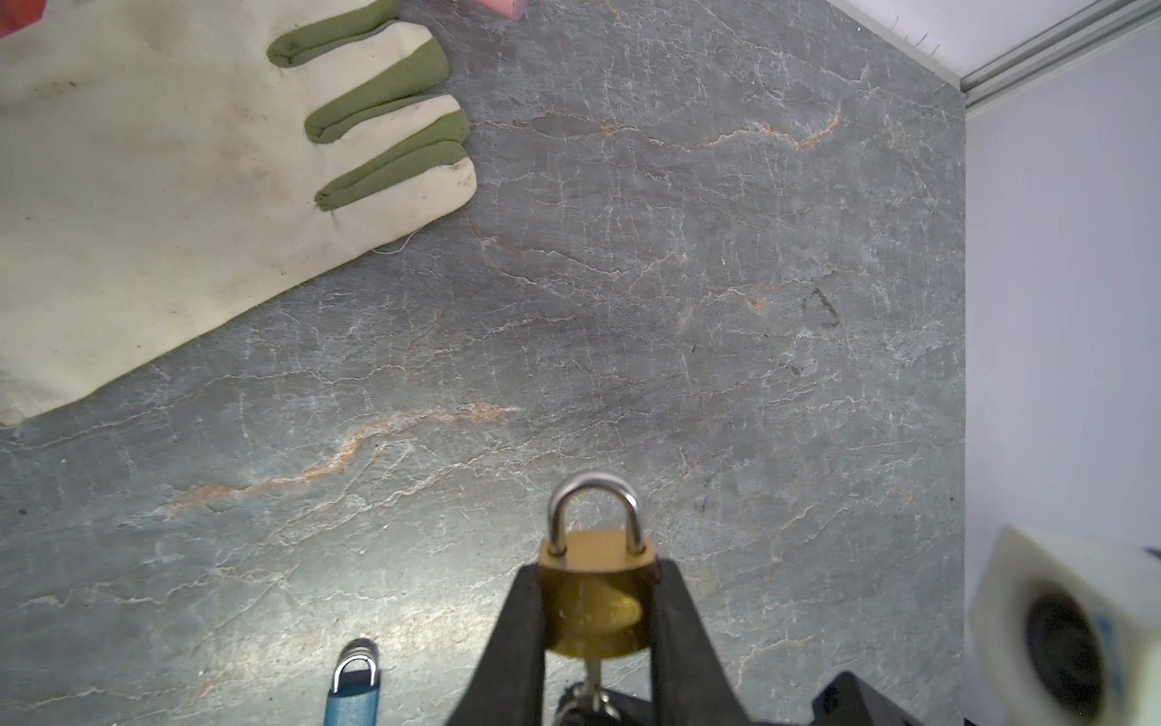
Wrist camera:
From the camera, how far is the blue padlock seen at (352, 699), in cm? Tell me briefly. Around 21.4 cm.
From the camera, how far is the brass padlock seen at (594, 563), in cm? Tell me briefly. Around 8.5 cm.
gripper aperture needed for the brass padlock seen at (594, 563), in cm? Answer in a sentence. It's about 2.4 cm across.
